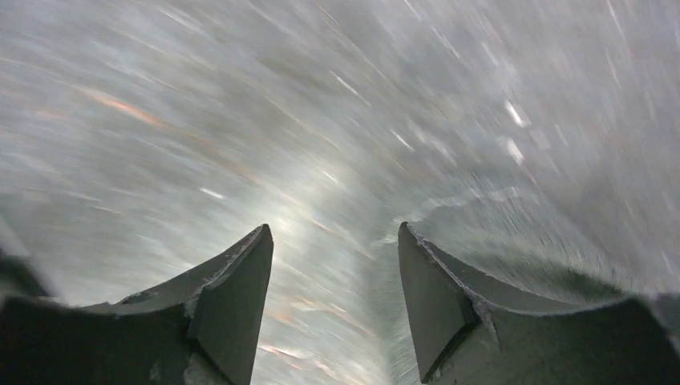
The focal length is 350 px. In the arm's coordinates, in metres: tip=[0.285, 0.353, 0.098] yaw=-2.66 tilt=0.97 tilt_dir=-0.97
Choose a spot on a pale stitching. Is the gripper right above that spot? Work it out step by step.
Pale stitching: at (511, 192)
Going straight down, the gripper lands at: (359, 227)
Error right in the picture ≈ 0.102 m
Error up in the picture ≈ 0.024 m
Picture right, in the arm's axes = (cos(yaw), sin(yaw)) = (cos(-2.66), sin(-2.66)) = (-0.886, -0.463)
Picture up, in the arm's axes = (-sin(yaw), cos(yaw)) = (0.463, -0.886)
Move = error right × picture right + error up × picture up = 0.102 × (-0.886, -0.463) + 0.024 × (0.463, -0.886) = (-0.079, -0.068) m
Goal = tip + move = (0.285, 0.353) + (-0.079, -0.068) = (0.206, 0.285) m
Length of the move = √((-0.079)² + (-0.068)²) = 0.104 m
Lined up (within 0.02 m)? 0.104 ≥ 0.02, so no
